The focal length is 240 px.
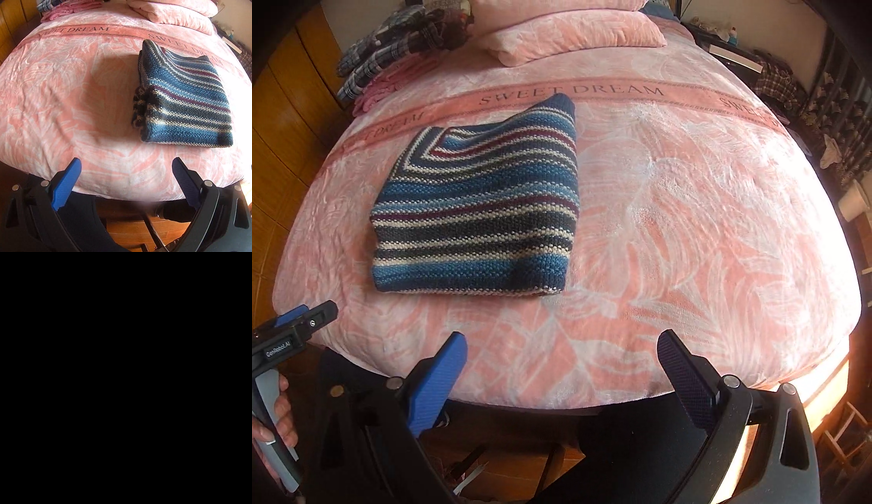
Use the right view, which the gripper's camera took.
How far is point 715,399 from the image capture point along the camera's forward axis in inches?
2.34

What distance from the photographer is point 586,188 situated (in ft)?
1.006

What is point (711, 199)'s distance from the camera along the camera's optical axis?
0.932ft

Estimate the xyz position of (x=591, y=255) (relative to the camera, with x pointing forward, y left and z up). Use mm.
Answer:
(268, -32, 9)

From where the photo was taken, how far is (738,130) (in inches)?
13.91

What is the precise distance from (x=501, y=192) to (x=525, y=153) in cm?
5.2

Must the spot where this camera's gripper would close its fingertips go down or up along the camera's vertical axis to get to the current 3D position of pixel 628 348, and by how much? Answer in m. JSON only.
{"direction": "down", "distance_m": 0.046}

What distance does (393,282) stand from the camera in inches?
8.77

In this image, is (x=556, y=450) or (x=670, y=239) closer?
(x=670, y=239)

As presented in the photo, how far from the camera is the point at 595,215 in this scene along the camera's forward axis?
0.944 feet

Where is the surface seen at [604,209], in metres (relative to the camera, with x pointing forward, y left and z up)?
(0.290, -0.054, 0.069)

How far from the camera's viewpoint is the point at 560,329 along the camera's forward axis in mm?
233

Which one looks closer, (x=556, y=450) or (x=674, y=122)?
(x=674, y=122)

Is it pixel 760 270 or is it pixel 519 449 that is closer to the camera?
pixel 760 270

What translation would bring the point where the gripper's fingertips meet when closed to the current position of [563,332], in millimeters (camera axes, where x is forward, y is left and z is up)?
(102, 0, -32)

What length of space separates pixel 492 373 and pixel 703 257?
27.5cm

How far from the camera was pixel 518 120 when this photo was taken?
0.261m

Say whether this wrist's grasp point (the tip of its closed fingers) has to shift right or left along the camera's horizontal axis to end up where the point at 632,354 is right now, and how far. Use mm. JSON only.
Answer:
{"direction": "right", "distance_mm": 67}

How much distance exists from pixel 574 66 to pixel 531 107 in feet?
1.267

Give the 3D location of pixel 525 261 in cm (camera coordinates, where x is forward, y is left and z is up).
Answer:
(20.9, 3.2, 0.2)

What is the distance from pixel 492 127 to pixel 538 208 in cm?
20.6

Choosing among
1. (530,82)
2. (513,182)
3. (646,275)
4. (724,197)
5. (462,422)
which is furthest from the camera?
(462,422)

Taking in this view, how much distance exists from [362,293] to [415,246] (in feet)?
0.554

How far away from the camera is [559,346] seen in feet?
0.736

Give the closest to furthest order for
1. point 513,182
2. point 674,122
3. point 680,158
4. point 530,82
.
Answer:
point 513,182 → point 680,158 → point 674,122 → point 530,82

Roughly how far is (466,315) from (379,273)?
11.7 cm

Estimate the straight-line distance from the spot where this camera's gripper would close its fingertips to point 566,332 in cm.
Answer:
10.7
